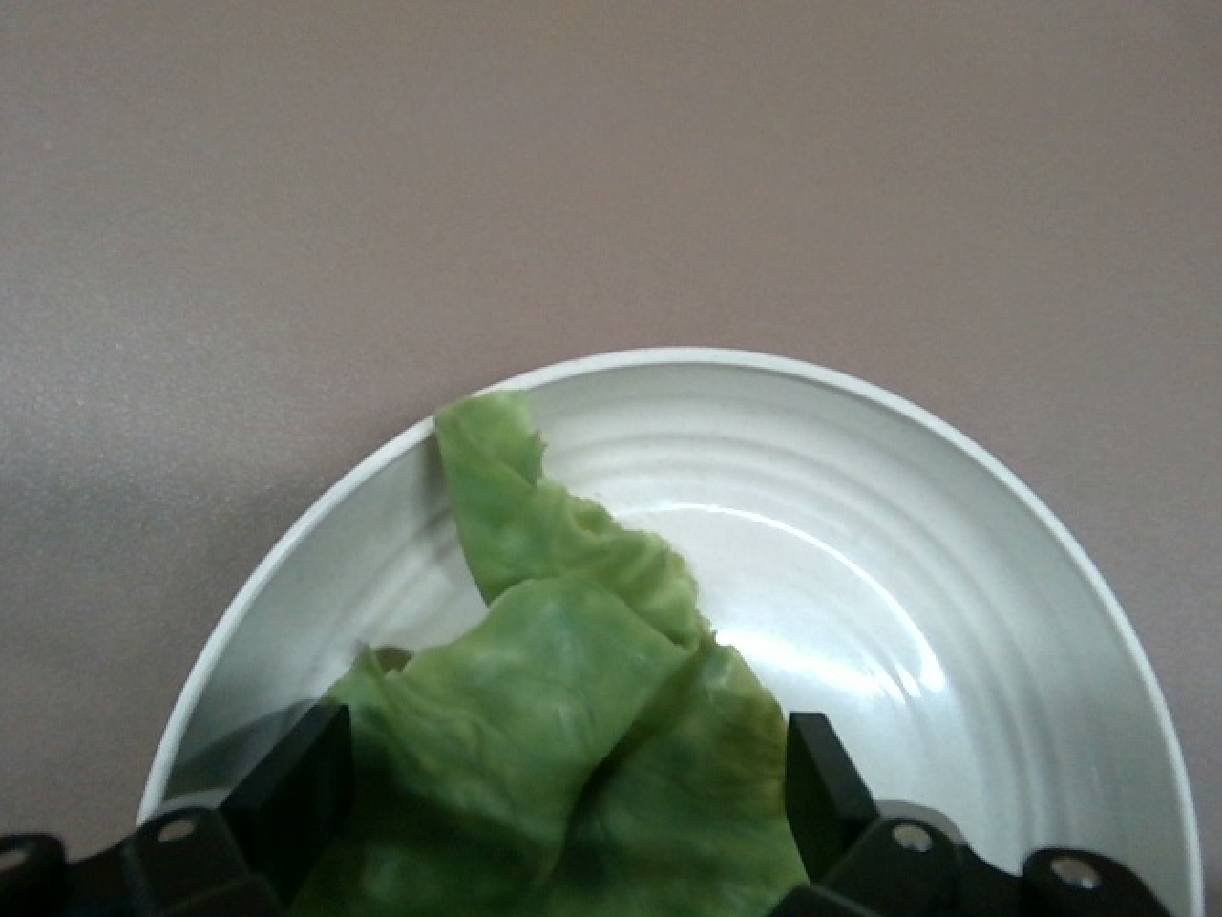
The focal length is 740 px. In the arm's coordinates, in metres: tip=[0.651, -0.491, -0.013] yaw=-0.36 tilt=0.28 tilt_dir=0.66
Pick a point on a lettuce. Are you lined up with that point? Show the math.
Lettuce: pixel (575, 759)
Spot straight below the gripper: (570, 746)
Gap right in the image ≈ -0.002 m
Gap up in the image ≈ 0.006 m
Image right, in the arm's axes = (cos(yaw), sin(yaw)) = (cos(-0.36), sin(-0.36)) = (0.936, -0.352)
Image up, in the arm's axes = (-sin(yaw), cos(yaw)) = (0.352, 0.936)
Move = gap right × image right + gap up × image up = -0.002 × (0.936, -0.352) + 0.006 × (0.352, 0.936) = (0.000, 0.006) m
New position = tip + move = (0.651, -0.491) + (0.000, 0.006) = (0.651, -0.485) m
Length of the move = √(0.000² + 0.006²) = 0.006 m
Lined up (within 0.02 m)? 0.006 < 0.02, so yes
